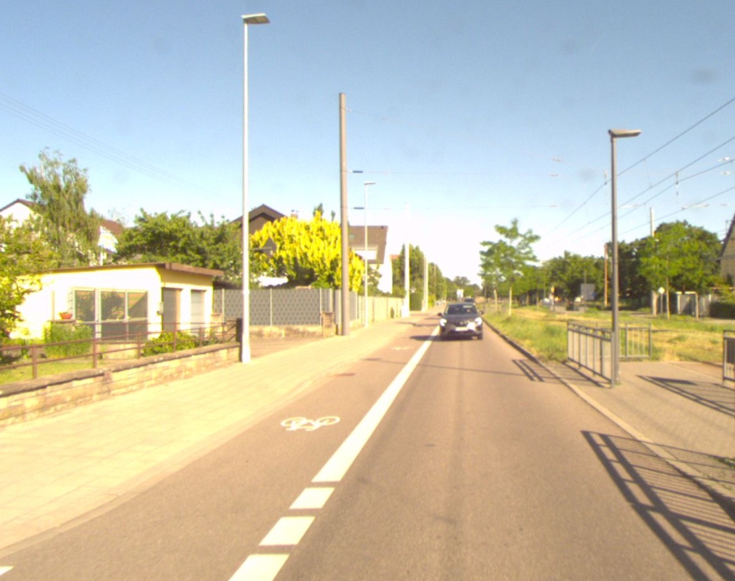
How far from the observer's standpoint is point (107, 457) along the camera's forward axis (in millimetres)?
7274

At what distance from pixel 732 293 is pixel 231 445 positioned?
2159 inches

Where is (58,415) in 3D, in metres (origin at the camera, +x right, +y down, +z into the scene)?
(-4.17, 1.74, 9.12)

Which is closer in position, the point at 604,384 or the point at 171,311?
the point at 604,384

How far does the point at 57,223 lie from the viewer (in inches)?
1782

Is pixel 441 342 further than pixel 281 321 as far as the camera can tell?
No

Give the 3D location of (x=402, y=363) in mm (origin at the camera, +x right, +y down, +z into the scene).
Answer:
(1084, 2055, 16964)

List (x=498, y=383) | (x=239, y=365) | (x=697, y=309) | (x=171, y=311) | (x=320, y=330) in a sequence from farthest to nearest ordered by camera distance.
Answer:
(x=697, y=309), (x=320, y=330), (x=171, y=311), (x=239, y=365), (x=498, y=383)

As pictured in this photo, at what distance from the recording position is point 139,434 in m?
8.44

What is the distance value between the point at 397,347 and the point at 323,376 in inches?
388

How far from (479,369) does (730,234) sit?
62.1m

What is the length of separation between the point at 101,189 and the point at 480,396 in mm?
41107

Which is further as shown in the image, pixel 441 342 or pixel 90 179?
pixel 90 179

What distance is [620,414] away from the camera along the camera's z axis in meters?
8.35

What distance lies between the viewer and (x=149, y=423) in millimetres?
9126

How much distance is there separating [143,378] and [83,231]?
130 ft

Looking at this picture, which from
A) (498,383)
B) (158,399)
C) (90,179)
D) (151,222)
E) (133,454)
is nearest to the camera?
(133,454)

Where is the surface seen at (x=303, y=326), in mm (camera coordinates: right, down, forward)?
(-2595, 1627, 27779)

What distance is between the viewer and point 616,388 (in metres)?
10.2

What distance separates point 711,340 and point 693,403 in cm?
1448

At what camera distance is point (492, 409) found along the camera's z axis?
9482mm

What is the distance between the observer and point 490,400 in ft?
33.9

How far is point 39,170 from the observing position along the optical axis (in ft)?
147
